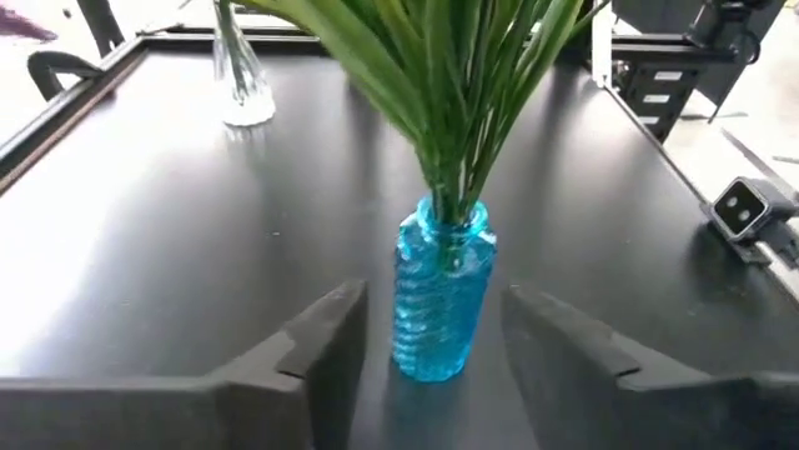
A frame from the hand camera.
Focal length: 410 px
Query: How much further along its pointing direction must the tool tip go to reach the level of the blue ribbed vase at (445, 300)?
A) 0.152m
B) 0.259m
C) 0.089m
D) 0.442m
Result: C) 0.089m
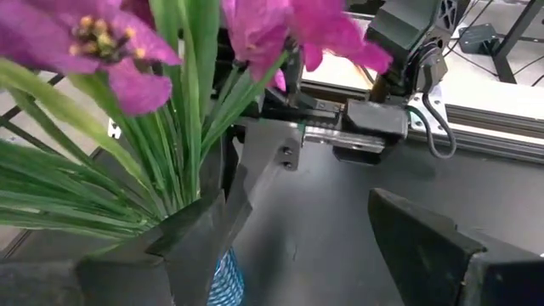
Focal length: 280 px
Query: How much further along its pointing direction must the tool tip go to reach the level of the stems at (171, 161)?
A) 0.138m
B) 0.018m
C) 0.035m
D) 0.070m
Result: B) 0.018m
